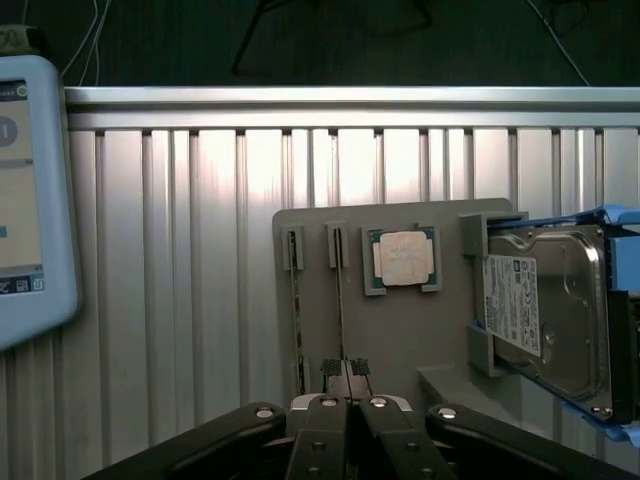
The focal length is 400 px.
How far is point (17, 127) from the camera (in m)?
0.302
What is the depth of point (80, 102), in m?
0.331
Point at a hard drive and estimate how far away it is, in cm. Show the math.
Location: (563, 324)
Edges: (561, 221), (561, 396)
Apparent span = 396 − 221 = 175 px
True span ≈ 10.1 cm
Depth = focal length × true span / apparent span = 400 × 10.1 / 175 = 23.1 cm
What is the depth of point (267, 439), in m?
0.097
